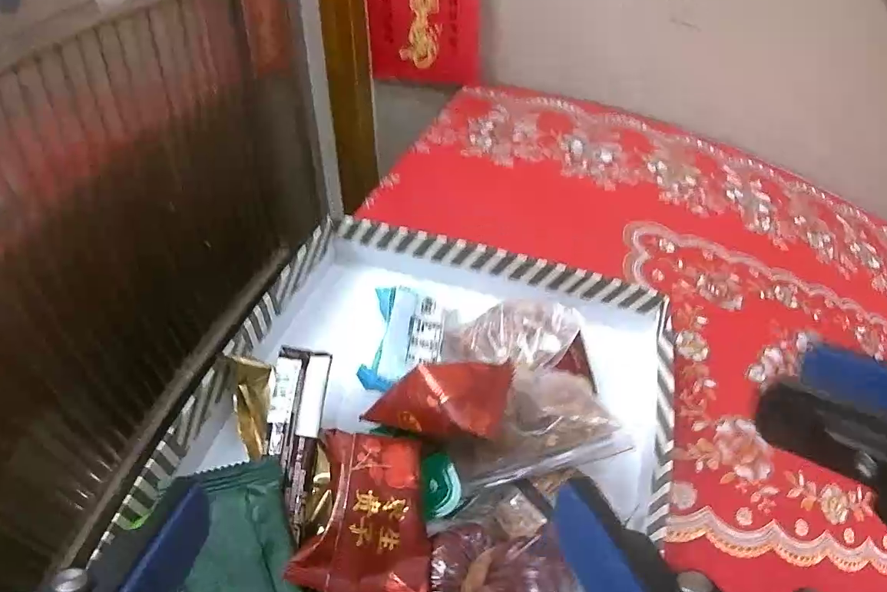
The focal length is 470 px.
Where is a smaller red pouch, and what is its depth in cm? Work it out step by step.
Location: (441, 400)
Edge pixels: (438, 363), (438, 440)
Apparent size = 440 − 363 = 77 px
Real size ≈ 3.0 cm
Distance from the camera = focal length × real size ÷ apparent size = 470 × 3.0 ÷ 77 = 18.3 cm
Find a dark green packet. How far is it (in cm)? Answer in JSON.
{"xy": [253, 579], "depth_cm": 15.9}
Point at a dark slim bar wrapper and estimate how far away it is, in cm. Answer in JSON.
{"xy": [299, 406], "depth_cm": 20.9}
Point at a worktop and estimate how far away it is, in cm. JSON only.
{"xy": [541, 191], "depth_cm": 39.1}
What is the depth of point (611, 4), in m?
0.443
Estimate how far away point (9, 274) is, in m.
0.292
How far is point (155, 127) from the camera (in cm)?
39.2
